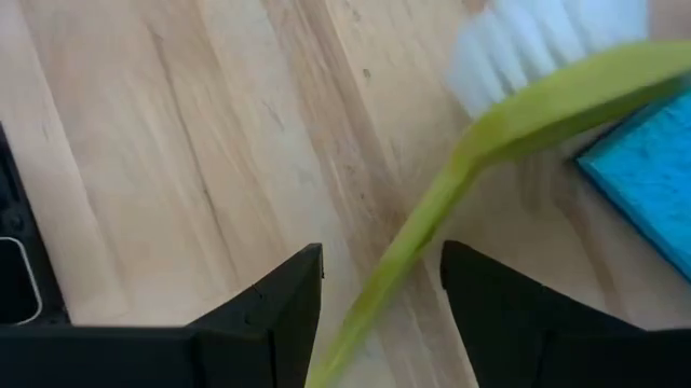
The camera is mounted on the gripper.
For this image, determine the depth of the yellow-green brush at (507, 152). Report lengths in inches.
Roughly 3.5 inches.
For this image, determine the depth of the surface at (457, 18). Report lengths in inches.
Roughly 3.8 inches.
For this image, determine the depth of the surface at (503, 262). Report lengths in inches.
Roughly 3.9 inches.
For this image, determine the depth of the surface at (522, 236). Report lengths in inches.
Roughly 3.8 inches.
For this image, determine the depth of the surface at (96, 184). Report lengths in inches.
Roughly 6.2 inches.
